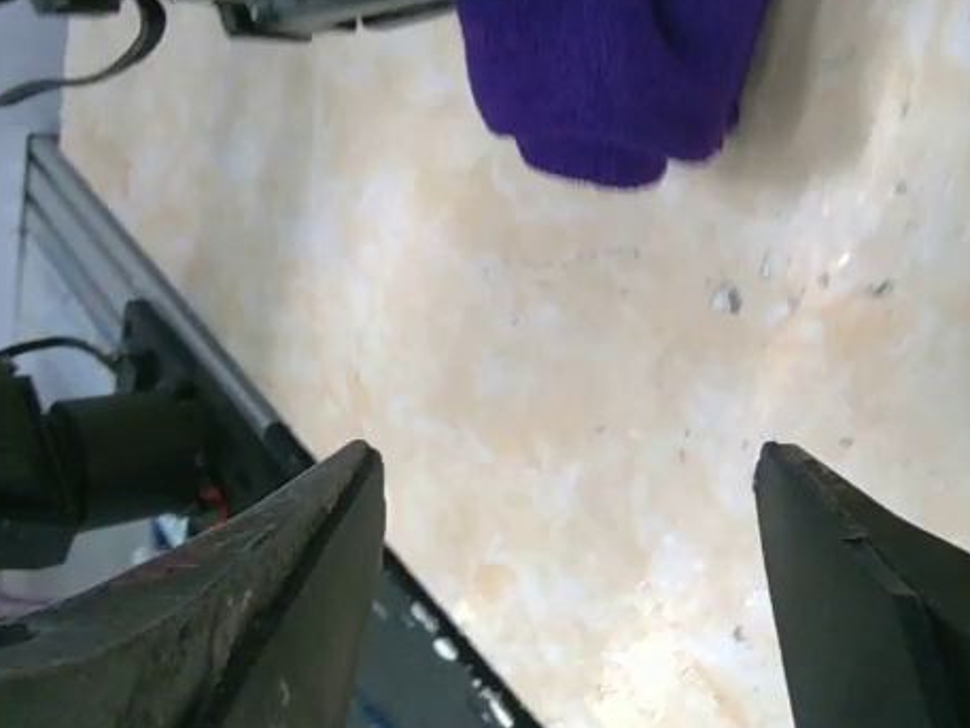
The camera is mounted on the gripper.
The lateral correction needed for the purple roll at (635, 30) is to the right.
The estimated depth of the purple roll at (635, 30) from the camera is 19.5 cm.
